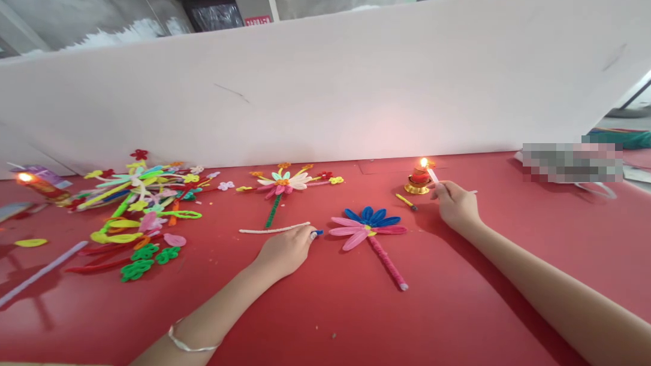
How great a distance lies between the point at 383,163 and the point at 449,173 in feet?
0.562

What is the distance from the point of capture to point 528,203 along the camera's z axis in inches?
15.64

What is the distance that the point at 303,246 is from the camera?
0.310 meters

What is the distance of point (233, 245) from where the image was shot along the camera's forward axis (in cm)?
36.7

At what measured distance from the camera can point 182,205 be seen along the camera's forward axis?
1.613 feet

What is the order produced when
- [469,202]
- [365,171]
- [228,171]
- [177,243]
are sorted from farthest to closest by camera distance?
[228,171]
[365,171]
[177,243]
[469,202]

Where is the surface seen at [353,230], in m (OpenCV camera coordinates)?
(0.051, 0.116, 0.354)

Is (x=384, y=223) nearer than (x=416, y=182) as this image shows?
Yes

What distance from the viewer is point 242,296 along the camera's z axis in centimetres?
25.3

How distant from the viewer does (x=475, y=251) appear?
31.2cm

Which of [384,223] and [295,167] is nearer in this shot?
[384,223]

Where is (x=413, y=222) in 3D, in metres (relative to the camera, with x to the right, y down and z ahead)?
(0.169, 0.100, 0.373)

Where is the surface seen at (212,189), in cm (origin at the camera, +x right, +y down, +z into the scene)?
(-31.5, 2.4, 53.5)

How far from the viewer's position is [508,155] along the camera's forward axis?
1.817ft

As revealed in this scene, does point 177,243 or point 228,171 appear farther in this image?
point 228,171

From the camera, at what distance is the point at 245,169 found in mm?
612

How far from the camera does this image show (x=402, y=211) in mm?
400

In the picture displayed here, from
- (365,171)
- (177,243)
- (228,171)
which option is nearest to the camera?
(177,243)

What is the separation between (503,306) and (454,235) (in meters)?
0.129

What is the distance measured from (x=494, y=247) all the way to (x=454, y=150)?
431mm

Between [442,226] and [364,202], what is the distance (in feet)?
0.521

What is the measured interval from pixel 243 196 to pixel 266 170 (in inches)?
5.60

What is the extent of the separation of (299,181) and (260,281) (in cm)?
30.2
